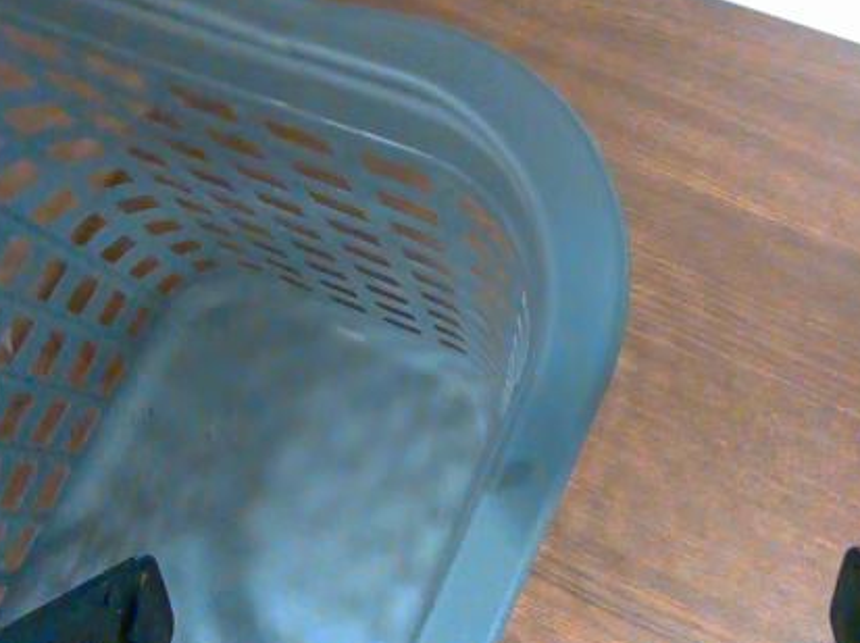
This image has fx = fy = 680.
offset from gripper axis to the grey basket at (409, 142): 24 mm left; 44 mm up
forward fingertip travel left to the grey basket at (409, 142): 110 mm
